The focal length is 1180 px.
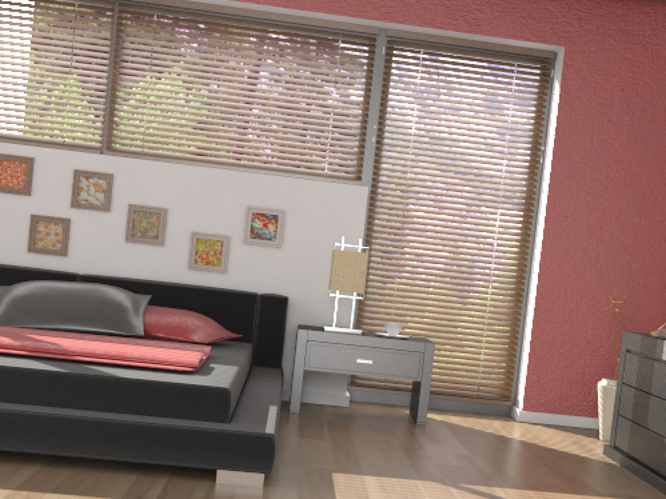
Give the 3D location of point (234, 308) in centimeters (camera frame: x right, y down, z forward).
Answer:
(-51, 31, 623)

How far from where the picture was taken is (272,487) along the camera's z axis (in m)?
4.00

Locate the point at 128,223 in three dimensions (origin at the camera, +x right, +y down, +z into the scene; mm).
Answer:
(-1070, -131, 6394)

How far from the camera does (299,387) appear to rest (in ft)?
19.6

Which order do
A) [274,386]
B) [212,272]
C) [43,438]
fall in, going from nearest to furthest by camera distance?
[43,438]
[274,386]
[212,272]

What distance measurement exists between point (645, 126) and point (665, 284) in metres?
0.90

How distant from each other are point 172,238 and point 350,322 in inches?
41.0

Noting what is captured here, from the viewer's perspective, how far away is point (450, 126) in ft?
22.1

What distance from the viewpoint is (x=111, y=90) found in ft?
21.9

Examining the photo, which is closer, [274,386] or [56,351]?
[56,351]

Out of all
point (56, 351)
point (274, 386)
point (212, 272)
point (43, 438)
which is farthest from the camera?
point (212, 272)

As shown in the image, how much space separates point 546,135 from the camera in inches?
267

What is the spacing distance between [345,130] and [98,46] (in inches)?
55.4

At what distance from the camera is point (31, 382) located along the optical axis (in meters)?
4.10

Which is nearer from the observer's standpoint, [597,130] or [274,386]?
[274,386]

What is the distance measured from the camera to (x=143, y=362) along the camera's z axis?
446cm

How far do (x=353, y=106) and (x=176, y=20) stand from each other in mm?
1056

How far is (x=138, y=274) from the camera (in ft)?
21.0

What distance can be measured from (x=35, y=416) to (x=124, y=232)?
2.53 meters

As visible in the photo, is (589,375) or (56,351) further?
(589,375)

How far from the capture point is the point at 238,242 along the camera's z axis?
6.42 meters

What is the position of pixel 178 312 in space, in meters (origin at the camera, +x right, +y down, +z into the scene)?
(-0.75, 0.31, 5.82)

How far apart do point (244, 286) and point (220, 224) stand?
0.35 metres
